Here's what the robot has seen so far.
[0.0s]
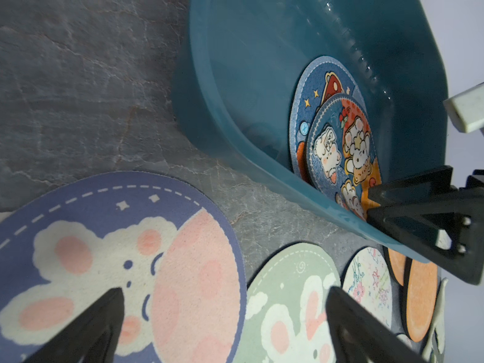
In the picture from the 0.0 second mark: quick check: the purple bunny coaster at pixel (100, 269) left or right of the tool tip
Relative to the gripper, the purple bunny coaster at pixel (100, 269) is on the left.
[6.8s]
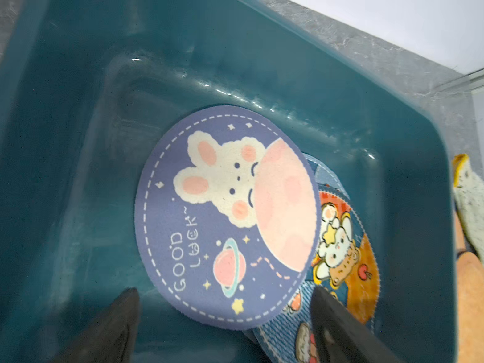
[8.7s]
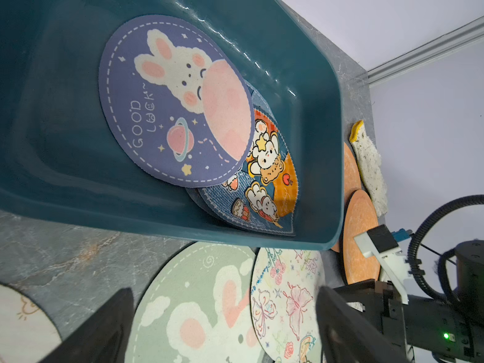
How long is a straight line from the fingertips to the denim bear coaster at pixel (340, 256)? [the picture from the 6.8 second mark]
The denim bear coaster at pixel (340, 256) sits 18.5 centimetres from the gripper's fingertips.
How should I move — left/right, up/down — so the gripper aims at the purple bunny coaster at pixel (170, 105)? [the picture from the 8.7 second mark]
Pointing the fingers straight at the purple bunny coaster at pixel (170, 105) calls for a shift of 4.8 centimetres left and 5.8 centimetres up.
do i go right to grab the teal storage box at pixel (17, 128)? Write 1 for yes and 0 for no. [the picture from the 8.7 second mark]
0
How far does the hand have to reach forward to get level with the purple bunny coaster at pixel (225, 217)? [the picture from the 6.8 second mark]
Only counting the approach direction, the purple bunny coaster at pixel (225, 217) is forward of the fingertip plane by 7.8 centimetres.
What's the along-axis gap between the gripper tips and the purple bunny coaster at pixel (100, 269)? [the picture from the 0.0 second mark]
Projected onto the approach axis, the distance from the fingertips to the purple bunny coaster at pixel (100, 269) comes to 2.5 centimetres.
